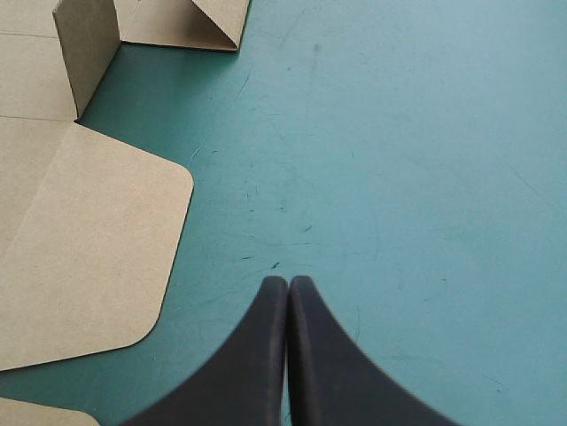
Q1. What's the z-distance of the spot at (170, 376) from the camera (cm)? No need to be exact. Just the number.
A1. 23

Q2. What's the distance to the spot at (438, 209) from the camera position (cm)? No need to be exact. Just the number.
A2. 30

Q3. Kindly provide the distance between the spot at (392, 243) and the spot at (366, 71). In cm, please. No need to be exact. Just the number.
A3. 16

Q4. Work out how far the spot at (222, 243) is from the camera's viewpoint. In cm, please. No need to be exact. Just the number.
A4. 28

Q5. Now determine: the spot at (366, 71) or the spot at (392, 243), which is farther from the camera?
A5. spot at (366, 71)

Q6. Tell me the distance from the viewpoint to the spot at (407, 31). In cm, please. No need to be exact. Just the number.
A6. 40

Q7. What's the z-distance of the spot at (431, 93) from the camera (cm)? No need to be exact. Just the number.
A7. 36

